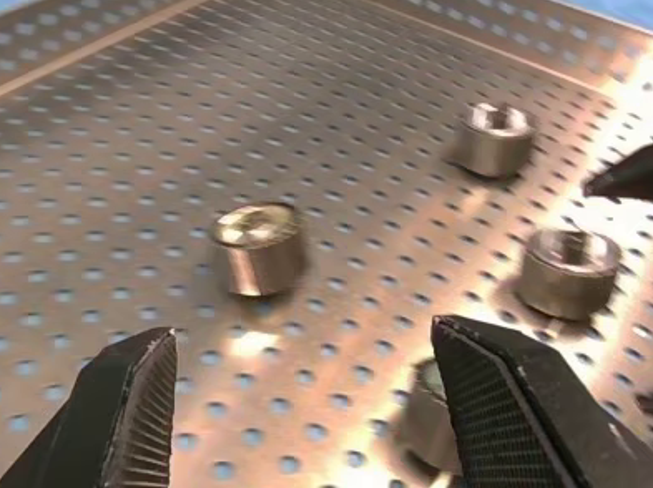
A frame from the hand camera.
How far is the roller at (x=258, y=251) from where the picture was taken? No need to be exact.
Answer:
24 cm
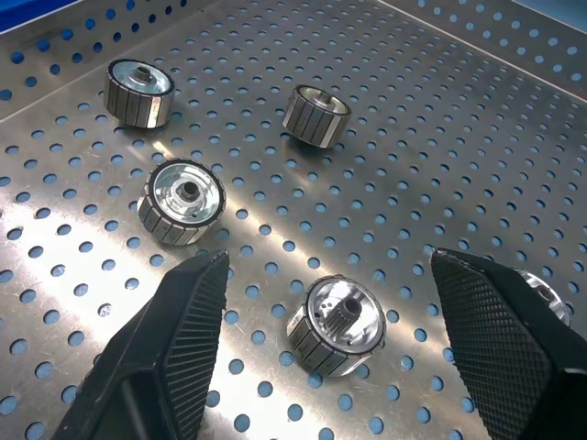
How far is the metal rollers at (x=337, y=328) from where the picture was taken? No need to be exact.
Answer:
15 cm
